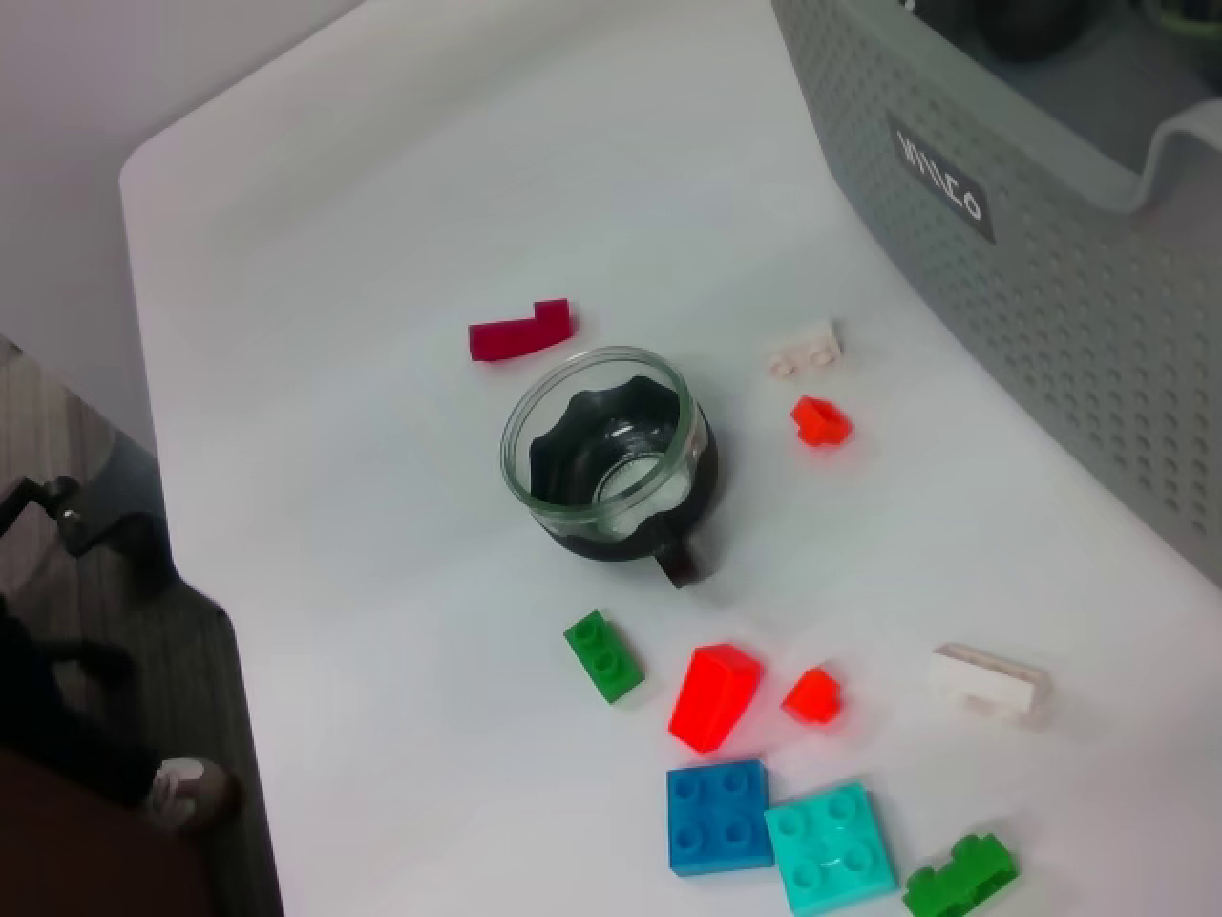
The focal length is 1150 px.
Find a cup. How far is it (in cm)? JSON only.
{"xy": [608, 449], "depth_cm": 46.2}
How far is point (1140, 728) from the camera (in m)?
0.34
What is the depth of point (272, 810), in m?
0.45
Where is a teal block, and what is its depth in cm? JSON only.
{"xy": [833, 860], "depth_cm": 34.3}
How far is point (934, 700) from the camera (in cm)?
36.8
